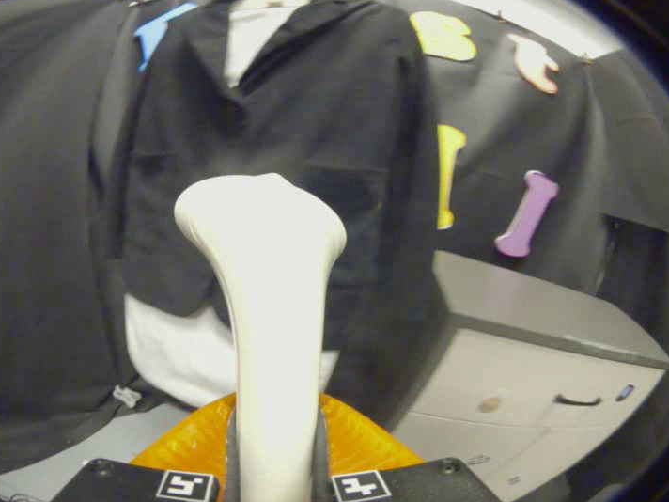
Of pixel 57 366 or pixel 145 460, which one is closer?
pixel 145 460

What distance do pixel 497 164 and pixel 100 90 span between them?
104.6cm

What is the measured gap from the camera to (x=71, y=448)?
1.089 ft

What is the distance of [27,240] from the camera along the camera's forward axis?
1.443ft

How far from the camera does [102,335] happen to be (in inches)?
25.68

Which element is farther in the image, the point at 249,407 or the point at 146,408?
the point at 146,408

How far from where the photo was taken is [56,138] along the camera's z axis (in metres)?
0.49

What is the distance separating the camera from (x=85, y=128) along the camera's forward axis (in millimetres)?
573

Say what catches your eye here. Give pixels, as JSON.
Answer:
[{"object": "black jacket", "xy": [319, 119]}]

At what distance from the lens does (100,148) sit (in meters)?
0.63

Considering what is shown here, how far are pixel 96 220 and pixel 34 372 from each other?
0.53 metres

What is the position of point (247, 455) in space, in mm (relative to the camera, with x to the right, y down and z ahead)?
(-28, 85, 82)

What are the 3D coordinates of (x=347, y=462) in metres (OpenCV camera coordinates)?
(0.008, 0.078, 0.075)

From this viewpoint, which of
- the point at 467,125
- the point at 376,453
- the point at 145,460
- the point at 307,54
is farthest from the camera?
the point at 467,125

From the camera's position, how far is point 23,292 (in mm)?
418

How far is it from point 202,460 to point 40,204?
826 millimetres

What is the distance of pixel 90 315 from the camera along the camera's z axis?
2.025 feet

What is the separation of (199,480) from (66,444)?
2.547 ft
